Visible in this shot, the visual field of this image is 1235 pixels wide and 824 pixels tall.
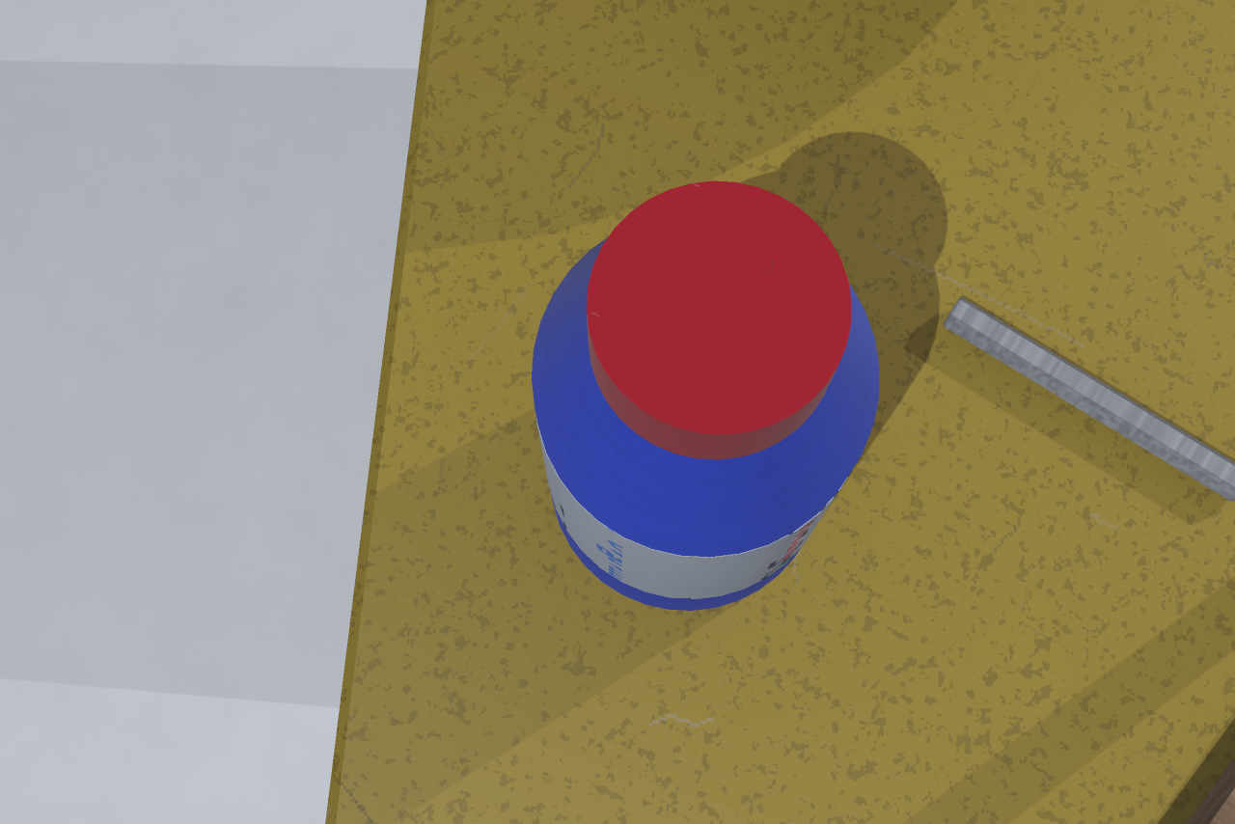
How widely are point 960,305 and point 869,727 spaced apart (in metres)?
0.07

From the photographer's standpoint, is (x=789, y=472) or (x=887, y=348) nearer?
(x=789, y=472)

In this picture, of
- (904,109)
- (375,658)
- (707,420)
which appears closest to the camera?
(707,420)

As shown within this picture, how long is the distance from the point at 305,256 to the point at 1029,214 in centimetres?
90.1

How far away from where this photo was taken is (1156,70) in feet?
0.98

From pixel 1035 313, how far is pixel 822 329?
11.1 centimetres

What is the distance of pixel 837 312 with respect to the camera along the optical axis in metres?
0.19

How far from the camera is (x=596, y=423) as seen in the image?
20.6cm

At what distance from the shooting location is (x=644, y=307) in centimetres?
19.1

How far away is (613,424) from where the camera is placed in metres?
0.20

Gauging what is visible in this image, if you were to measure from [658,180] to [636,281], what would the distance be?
0.11 meters

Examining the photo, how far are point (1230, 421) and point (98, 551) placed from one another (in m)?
0.93

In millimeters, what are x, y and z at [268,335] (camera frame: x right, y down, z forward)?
(-234, -51, 1132)

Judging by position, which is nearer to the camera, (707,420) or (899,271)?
(707,420)

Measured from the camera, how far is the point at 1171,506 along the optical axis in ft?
0.92

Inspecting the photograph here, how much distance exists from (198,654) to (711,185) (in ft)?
3.11

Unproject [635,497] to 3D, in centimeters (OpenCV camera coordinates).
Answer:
(0.2, 1.1, 20.9)

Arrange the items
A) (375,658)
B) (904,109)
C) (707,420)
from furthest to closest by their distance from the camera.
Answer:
(904,109)
(375,658)
(707,420)

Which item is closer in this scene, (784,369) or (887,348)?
(784,369)

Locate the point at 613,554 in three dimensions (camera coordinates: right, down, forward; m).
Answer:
(-0.001, 0.020, 0.242)

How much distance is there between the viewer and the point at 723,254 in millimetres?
192

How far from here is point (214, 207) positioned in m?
1.15

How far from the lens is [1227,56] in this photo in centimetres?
30.1
